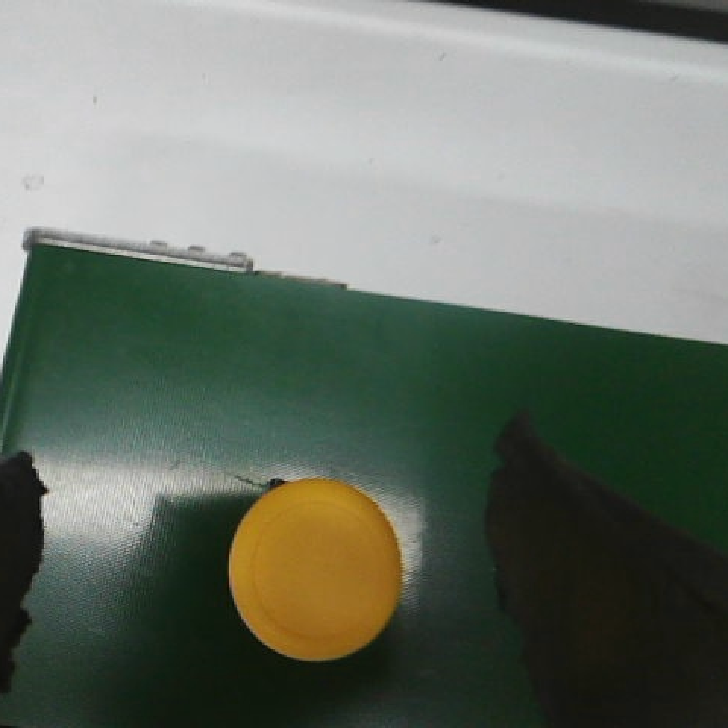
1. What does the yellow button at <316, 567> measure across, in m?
0.038 metres.
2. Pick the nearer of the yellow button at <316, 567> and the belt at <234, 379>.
The yellow button.
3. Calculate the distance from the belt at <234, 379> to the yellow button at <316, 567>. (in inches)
3.7 inches.
